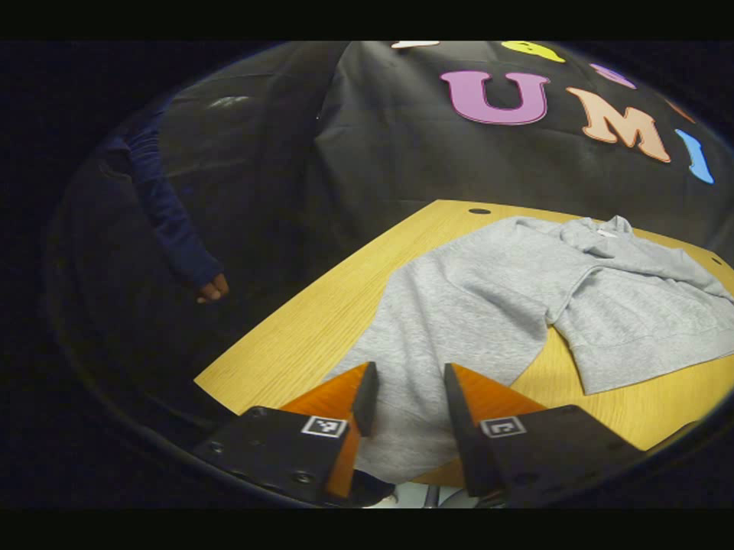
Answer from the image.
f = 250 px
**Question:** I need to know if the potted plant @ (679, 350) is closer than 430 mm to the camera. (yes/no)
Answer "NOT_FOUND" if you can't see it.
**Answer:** NOT_FOUND

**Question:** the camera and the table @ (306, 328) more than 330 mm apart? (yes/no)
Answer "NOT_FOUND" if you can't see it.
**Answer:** No.

